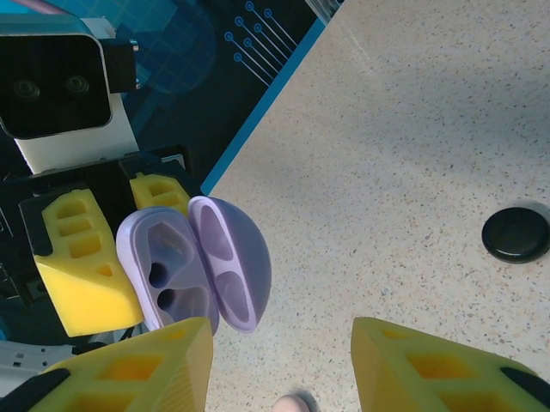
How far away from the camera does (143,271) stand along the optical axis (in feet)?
0.339

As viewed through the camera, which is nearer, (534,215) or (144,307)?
(144,307)

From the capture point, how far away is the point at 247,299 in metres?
0.106

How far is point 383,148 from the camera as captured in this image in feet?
1.437

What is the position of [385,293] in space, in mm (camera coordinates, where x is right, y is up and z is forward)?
(114, -87, 350)

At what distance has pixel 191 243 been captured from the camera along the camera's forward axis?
0.113 meters

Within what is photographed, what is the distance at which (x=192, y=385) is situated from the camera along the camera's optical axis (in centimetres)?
7.5

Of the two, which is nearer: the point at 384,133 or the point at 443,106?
the point at 443,106

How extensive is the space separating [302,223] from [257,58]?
0.435m

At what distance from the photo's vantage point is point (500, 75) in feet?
1.211

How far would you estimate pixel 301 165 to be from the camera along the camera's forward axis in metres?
0.542

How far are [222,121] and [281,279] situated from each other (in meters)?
0.430

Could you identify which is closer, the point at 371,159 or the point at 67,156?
the point at 67,156

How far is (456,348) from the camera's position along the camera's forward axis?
0.070 meters

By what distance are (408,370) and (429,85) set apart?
1.484 feet

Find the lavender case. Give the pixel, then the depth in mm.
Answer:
[185, 266], 110 mm

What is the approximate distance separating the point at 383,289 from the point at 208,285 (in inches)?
11.08

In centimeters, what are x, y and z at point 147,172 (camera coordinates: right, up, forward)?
(-6.0, 1.8, 15.7)
